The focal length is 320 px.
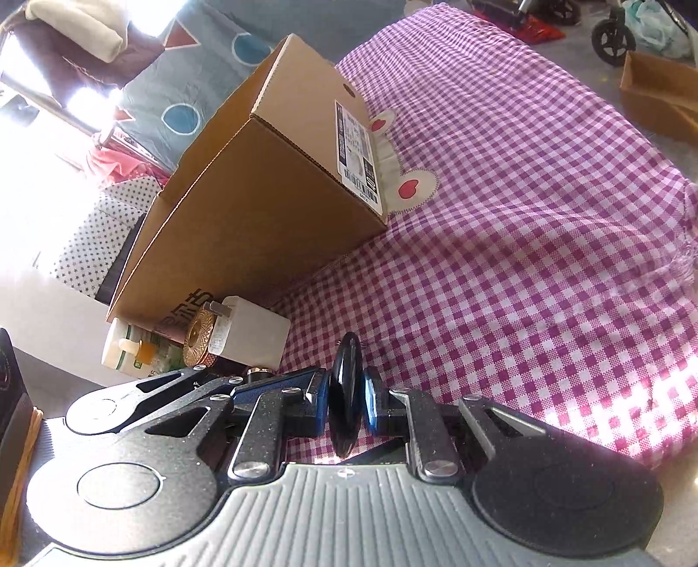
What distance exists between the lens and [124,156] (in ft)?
4.897

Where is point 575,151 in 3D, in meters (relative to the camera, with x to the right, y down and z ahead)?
(0.121, -0.078, 0.129)

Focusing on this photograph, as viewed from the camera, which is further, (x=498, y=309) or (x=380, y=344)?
(x=380, y=344)

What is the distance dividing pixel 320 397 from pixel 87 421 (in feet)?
0.385

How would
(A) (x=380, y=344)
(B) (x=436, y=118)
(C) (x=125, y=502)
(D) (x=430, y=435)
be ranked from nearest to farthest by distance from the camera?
(C) (x=125, y=502) < (D) (x=430, y=435) < (A) (x=380, y=344) < (B) (x=436, y=118)

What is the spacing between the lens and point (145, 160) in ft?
5.131

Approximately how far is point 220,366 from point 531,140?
0.883 ft

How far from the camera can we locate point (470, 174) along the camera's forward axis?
175mm

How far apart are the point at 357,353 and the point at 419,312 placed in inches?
1.74

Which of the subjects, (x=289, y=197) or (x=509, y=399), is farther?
(x=289, y=197)

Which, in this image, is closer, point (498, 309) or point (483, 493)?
point (483, 493)

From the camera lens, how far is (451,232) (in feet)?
0.524

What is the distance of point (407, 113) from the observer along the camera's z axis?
0.245 metres

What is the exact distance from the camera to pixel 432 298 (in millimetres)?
162

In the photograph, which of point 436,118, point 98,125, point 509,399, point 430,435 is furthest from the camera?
point 98,125

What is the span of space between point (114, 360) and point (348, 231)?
24.9cm

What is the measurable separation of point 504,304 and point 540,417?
0.173ft

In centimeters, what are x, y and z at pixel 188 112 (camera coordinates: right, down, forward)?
(-83.2, -97.1, 136.2)

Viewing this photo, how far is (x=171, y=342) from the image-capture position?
0.970ft

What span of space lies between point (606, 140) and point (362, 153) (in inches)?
6.52

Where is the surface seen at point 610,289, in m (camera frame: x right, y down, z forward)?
(0.107, -0.003, 0.101)

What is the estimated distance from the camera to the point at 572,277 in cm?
11.5

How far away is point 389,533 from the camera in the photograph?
4.0cm
